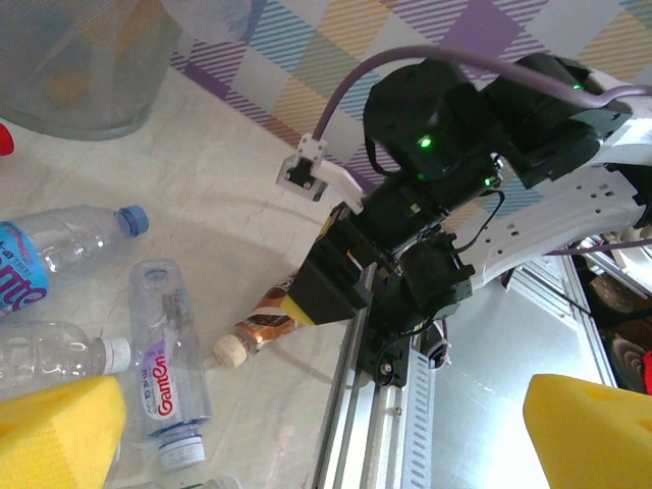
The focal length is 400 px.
(1) whether the point at (246, 156) is farther from the viewer than the point at (513, 165)
Write 1 for yes and 0 for no.
Solution: 1
(2) whether the point at (97, 364) is farther from the viewer than the point at (322, 446)
Write 1 for yes and 0 for no.
Solution: 0
(3) whether the point at (364, 291) is farther from the viewer than the point at (197, 157)
Write 1 for yes and 0 for no.
Solution: 0
(4) The point at (246, 156) to the point at (364, 291), how far?
Solution: Around 15.2 inches.
(5) Range to the point at (21, 136)?
Solution: Around 17.3 inches.
